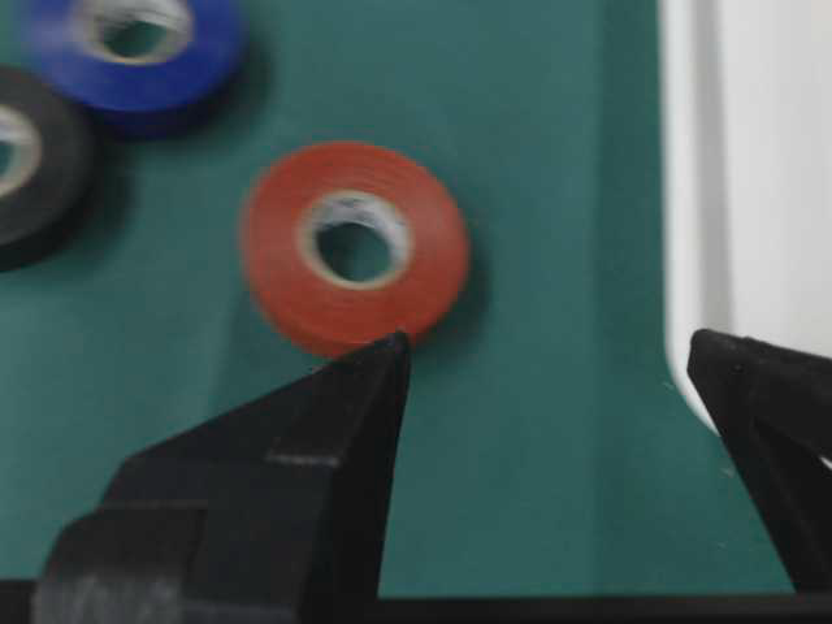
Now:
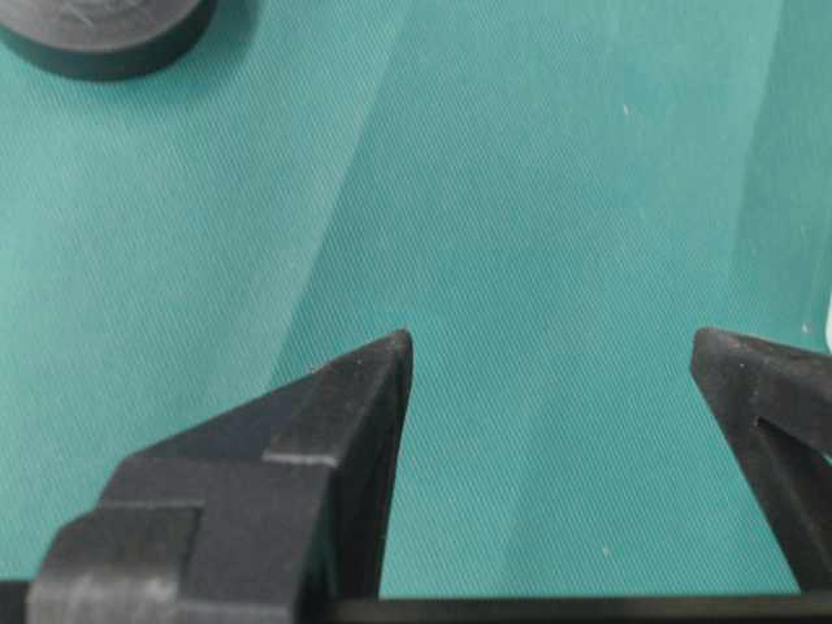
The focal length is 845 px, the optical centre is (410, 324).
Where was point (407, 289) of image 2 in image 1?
hidden
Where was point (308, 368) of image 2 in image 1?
hidden
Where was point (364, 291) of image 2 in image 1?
hidden
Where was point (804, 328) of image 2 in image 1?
[666, 386]
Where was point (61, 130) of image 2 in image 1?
out of view
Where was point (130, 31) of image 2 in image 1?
[19, 226]
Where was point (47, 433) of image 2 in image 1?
out of view
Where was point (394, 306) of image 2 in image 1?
hidden
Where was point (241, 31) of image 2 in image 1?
[123, 209]
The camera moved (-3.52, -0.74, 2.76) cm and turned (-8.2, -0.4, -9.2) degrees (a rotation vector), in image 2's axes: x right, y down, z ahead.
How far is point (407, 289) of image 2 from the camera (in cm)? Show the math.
In image 1: hidden, so can't triangulate
Depth by eye: about 25.1 cm
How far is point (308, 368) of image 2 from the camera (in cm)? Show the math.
In image 1: hidden, so can't triangulate
Depth by eye: about 24.1 cm
